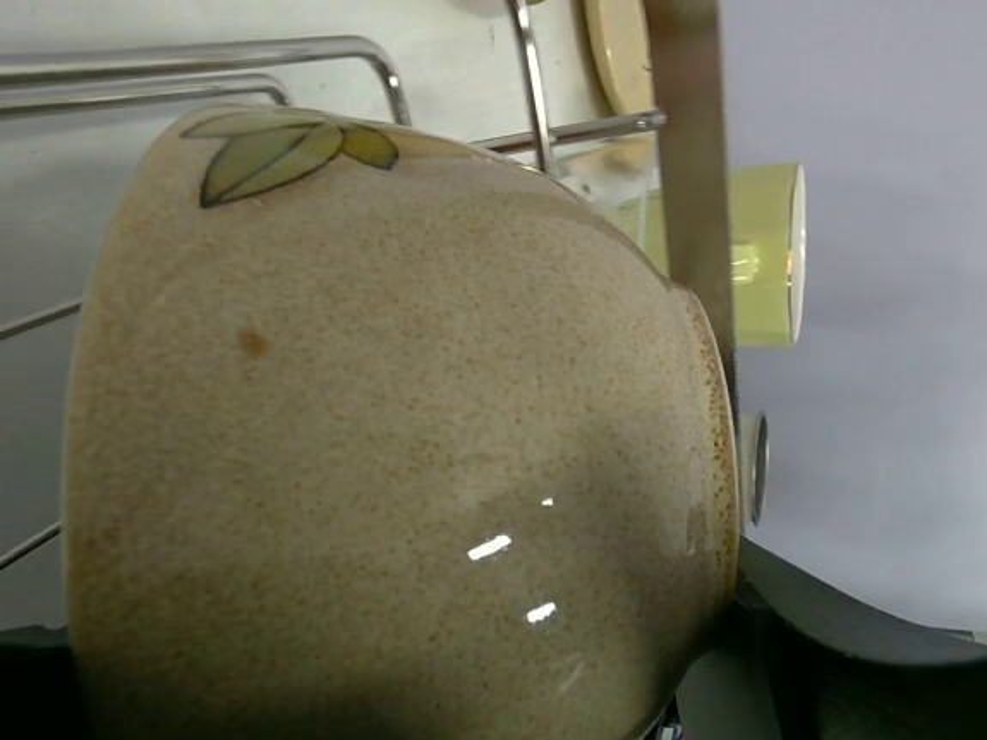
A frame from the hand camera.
<question>What's the approach-axis offset to the dish rack at 40,84 from the fingertips? [cm] Format: JSON</question>
<answer>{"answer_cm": 4.0}</answer>
<question>aligned with the dish rack at 40,84 within 5 centimetres? Format: JSON</question>
<answer>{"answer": false}</answer>
<question>fingers to the beige bowl at 402,524 how far
[cm] Format: JSON</question>
<answer>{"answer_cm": 9.2}</answer>
